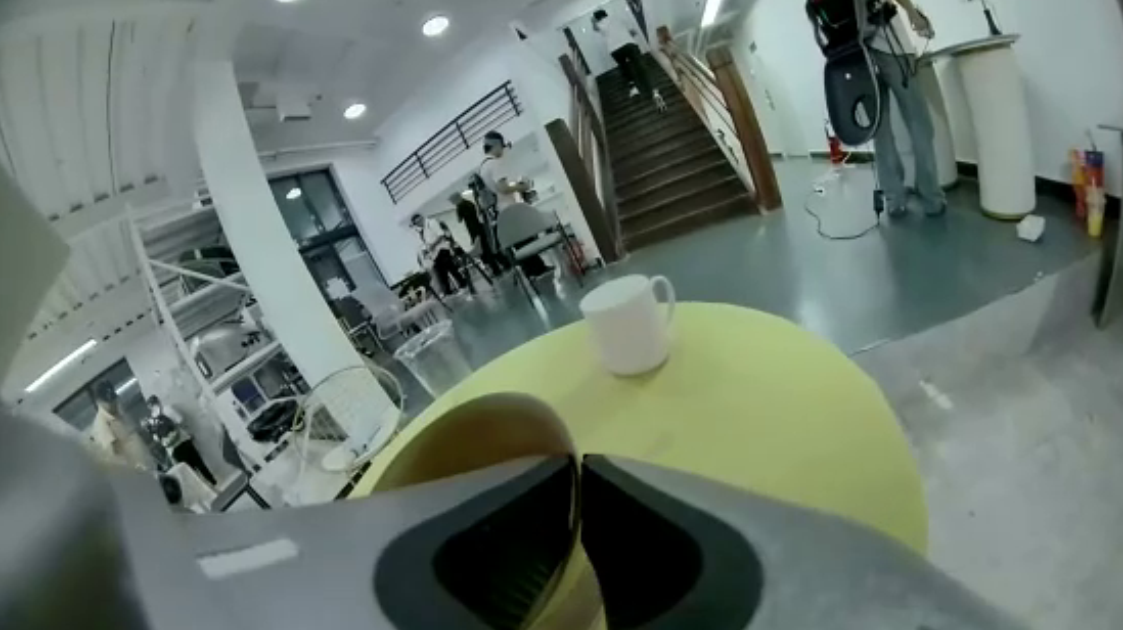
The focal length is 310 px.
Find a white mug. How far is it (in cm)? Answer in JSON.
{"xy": [631, 324], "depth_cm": 31.6}
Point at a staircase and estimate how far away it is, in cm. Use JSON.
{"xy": [680, 164], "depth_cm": 287.4}
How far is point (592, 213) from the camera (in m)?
2.51
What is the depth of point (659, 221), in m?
2.62
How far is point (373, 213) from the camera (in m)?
6.72
